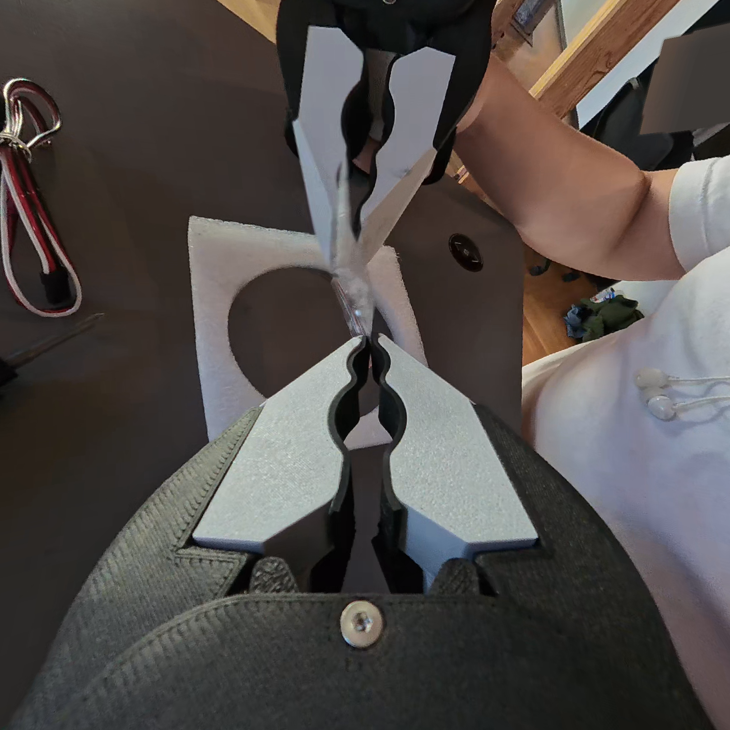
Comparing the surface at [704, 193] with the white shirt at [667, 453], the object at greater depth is the surface at [704, 193].
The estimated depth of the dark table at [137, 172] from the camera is 18.1 centimetres.
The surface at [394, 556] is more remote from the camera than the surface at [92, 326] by 2.2 centimetres.
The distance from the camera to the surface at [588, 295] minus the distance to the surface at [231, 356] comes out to 253.2 centimetres.
